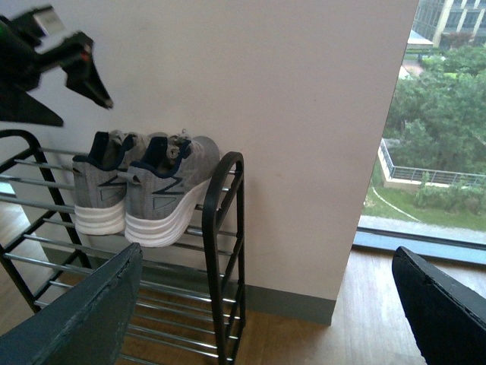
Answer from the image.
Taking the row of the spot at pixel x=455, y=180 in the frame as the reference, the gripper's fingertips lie below it.
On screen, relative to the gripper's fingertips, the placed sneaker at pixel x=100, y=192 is higher.
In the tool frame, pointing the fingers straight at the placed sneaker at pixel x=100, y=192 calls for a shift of 21.1 cm to the left and 15.1 cm down.
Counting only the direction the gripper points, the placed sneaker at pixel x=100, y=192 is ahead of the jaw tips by 28.9 cm.
